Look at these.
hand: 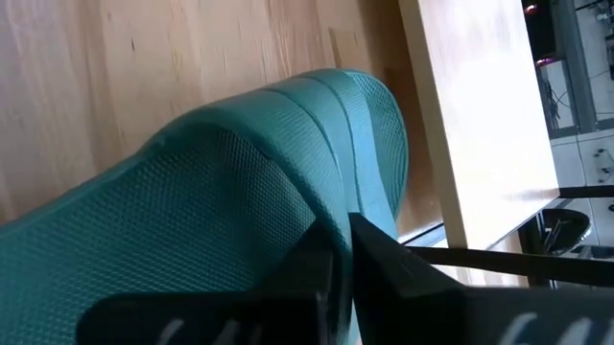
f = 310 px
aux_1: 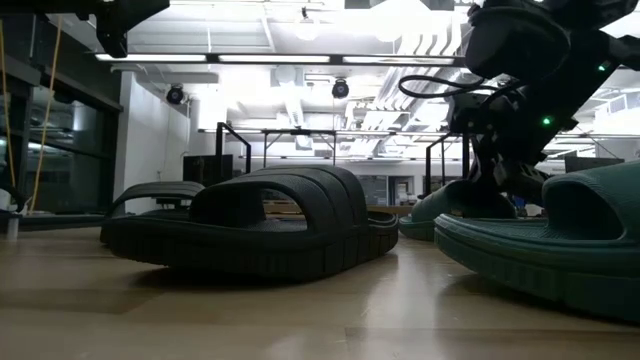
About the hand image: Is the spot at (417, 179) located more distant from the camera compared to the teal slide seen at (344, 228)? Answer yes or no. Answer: Yes
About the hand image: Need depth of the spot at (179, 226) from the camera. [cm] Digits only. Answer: 10.6
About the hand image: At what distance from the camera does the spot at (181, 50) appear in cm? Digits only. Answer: 13.9
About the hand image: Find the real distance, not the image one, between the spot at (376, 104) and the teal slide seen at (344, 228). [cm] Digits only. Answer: 10.0
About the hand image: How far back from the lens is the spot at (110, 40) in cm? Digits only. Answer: 12.2
